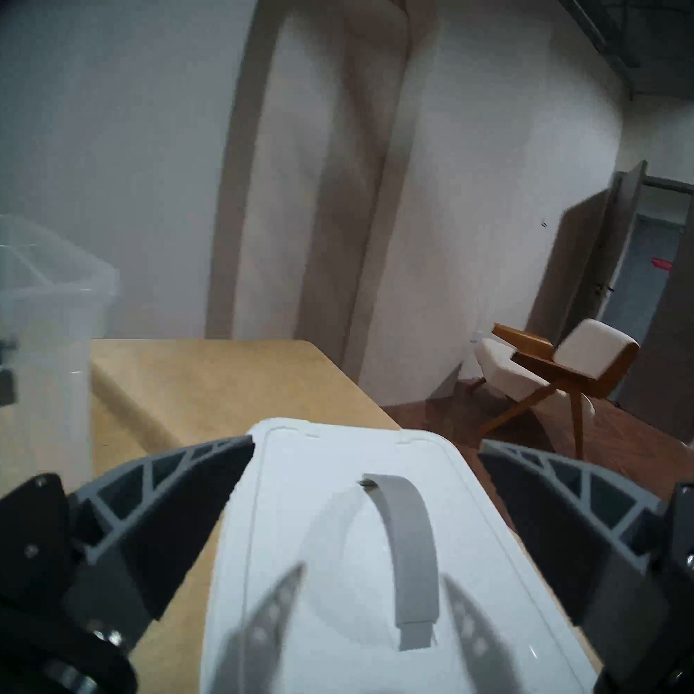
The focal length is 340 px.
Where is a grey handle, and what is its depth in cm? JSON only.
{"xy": [408, 547], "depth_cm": 18.1}
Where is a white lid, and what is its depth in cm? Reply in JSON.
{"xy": [349, 571], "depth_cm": 19.7}
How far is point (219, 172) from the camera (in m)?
1.092
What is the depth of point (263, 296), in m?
1.557
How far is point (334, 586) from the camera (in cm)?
18.6
